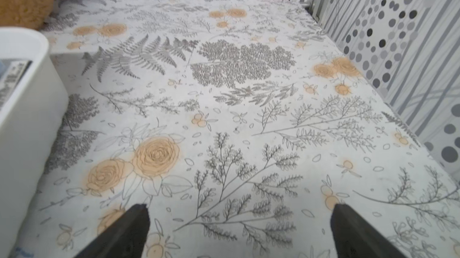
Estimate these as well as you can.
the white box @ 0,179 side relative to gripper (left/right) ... left
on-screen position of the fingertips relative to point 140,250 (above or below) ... above
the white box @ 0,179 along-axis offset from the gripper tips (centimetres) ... 2.4
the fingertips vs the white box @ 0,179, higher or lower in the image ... lower
